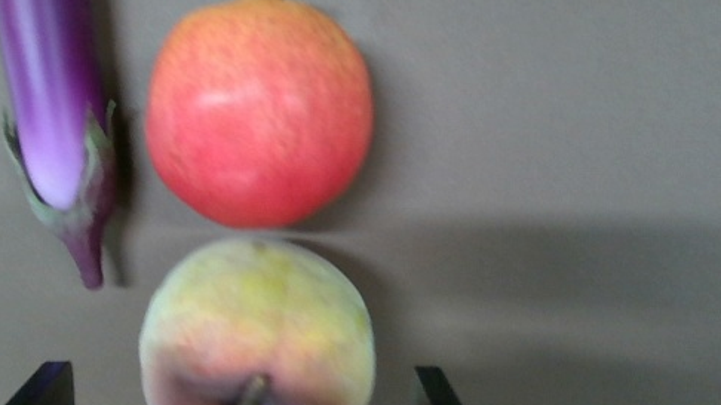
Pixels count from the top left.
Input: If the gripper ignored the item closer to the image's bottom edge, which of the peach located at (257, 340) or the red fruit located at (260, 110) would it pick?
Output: the red fruit
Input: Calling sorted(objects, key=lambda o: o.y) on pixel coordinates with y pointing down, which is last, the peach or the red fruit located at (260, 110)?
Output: the peach
